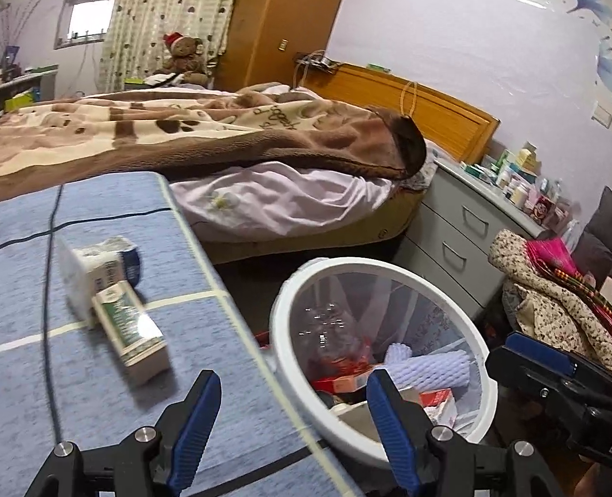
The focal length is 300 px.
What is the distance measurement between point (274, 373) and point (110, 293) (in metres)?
0.14

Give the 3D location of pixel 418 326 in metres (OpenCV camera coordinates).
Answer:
(0.149, 0.098, 0.363)

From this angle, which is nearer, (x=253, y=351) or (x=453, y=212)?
(x=253, y=351)

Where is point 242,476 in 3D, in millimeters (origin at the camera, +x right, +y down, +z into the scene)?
(-38, 134, 136)

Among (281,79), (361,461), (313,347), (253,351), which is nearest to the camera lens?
(361,461)

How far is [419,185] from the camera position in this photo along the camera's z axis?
934 mm

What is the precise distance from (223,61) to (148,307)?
262.7cm

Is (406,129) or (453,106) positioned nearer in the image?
(406,129)

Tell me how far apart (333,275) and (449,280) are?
2.351ft

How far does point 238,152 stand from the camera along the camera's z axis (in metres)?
0.62

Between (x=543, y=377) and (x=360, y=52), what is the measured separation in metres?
2.09

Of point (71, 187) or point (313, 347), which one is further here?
point (71, 187)

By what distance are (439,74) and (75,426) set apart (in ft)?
5.75

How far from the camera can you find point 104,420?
0.14 meters

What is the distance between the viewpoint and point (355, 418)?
0.719 feet

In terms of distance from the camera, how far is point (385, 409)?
0.287ft

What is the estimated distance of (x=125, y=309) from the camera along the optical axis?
0.18m

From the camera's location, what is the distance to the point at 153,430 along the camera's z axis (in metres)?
0.07

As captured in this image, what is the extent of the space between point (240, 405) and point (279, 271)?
84.7 cm

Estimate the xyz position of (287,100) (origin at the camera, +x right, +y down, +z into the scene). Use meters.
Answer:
(-0.073, -0.652, 1.183)

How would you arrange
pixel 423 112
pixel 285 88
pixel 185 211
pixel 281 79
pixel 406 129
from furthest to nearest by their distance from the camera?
1. pixel 281 79
2. pixel 285 88
3. pixel 423 112
4. pixel 406 129
5. pixel 185 211

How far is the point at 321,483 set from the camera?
0.471 ft

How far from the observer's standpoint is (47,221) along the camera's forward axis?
266 mm
